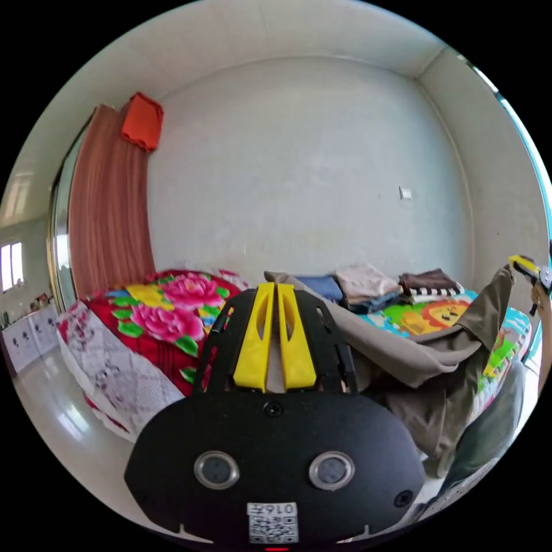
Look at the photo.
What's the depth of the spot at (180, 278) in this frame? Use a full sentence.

Along the camera's viewing axis, the spot at (180, 278) is 80.3 cm out.

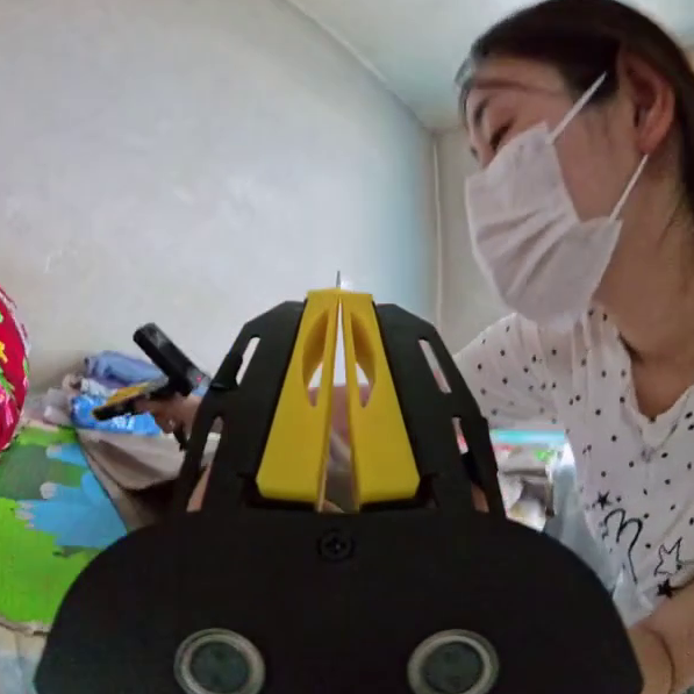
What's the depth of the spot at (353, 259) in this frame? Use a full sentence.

Along the camera's viewing axis, the spot at (353, 259) is 191.9 cm out.

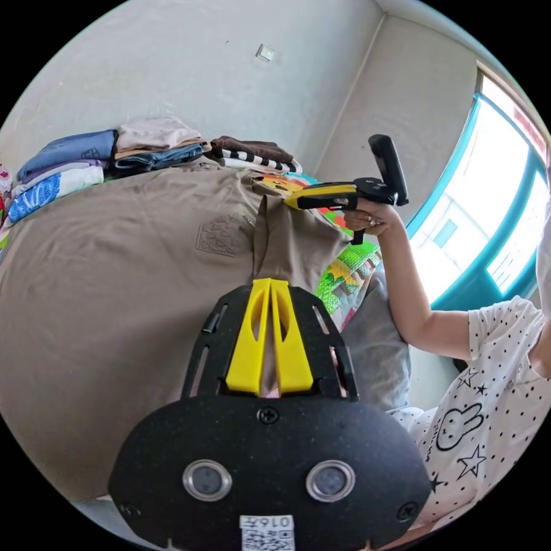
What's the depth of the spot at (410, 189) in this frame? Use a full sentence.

Along the camera's viewing axis, the spot at (410, 189) is 122.2 cm out.

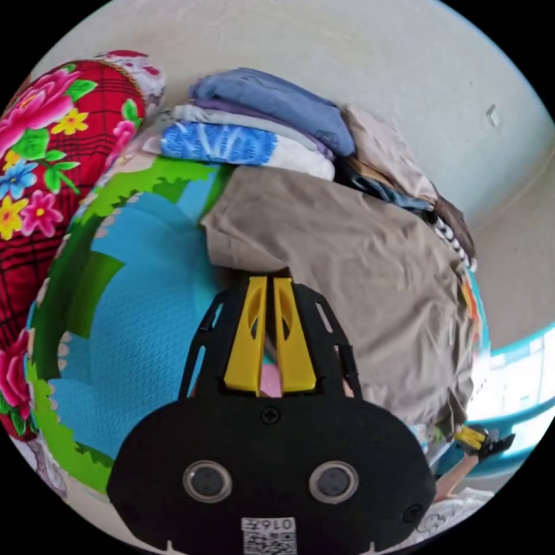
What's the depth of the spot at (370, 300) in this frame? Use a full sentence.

Along the camera's viewing axis, the spot at (370, 300) is 30.6 cm out.

